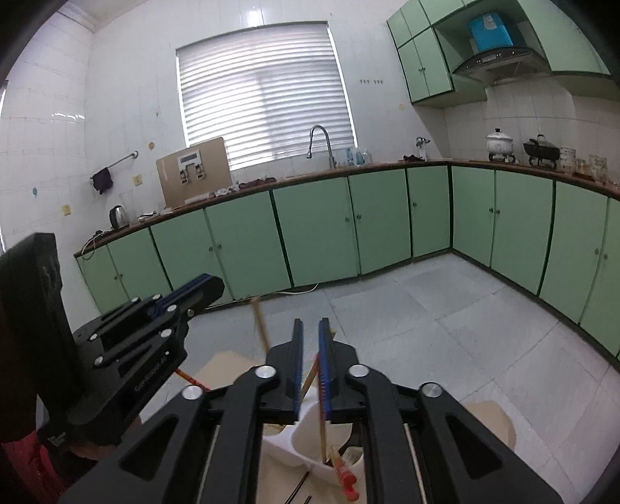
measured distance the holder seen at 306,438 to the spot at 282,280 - 145.0 centimeters.
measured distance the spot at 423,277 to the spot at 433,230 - 42.2 centimeters.
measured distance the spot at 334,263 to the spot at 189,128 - 164.7 centimeters.
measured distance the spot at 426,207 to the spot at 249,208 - 127.6 centimeters.
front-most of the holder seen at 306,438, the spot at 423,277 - The holder seen at 306,438.
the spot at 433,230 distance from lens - 169.8 centimeters.
